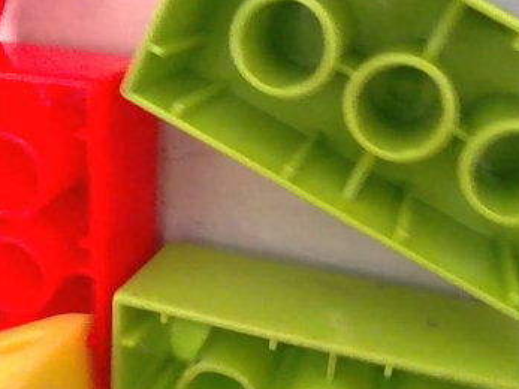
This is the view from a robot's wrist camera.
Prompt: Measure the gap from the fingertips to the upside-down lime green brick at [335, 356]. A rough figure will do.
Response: 1 centimeter

